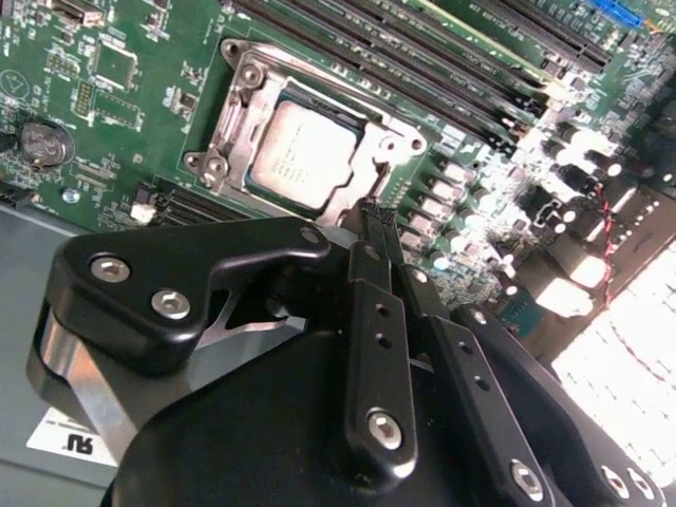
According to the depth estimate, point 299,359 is 3.1 inches from the camera.
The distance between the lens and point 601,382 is 7.6 inches.
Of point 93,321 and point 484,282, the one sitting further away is point 484,282.
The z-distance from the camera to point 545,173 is 8.3 inches.
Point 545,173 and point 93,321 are 8.2 inches apart.
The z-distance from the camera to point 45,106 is 7.6 inches.
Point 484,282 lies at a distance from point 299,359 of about 7.4 inches.
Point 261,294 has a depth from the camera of 4.2 inches.
